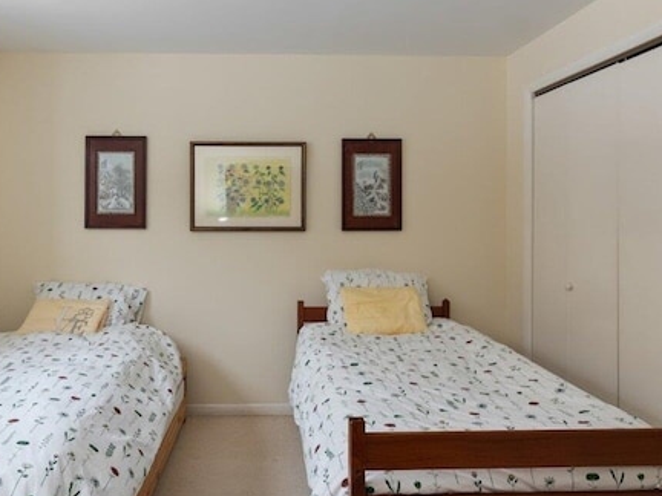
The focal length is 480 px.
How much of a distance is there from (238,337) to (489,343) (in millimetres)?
1547

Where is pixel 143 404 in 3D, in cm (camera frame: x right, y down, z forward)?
(-86, 72, 213)

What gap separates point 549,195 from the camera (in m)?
2.99

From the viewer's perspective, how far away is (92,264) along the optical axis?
3023 millimetres

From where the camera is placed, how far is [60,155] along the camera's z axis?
2.95m

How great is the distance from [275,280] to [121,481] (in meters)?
1.72

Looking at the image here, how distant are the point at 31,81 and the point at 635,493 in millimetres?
3646

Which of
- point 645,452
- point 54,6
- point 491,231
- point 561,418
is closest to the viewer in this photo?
point 645,452

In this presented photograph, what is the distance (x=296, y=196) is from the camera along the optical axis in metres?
3.16

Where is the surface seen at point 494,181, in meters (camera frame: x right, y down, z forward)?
(1.09, -0.46, 3.40)

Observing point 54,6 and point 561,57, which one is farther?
point 561,57

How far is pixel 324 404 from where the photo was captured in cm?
194

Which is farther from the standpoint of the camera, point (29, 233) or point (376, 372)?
point (29, 233)

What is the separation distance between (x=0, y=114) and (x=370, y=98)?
2493 mm

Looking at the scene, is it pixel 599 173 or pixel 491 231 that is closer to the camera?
pixel 599 173

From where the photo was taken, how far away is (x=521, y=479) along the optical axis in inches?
58.4

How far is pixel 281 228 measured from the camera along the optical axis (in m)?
3.17

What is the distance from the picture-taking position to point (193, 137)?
3059mm

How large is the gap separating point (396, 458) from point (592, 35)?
2.32 meters

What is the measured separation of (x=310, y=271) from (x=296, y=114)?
3.51 feet

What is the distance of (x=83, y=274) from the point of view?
3.01 metres

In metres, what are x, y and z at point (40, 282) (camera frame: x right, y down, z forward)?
(-1.93, 0.23, 2.96)

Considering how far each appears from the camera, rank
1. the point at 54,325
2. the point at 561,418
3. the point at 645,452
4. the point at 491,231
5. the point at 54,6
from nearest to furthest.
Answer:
the point at 645,452 → the point at 561,418 → the point at 54,6 → the point at 54,325 → the point at 491,231
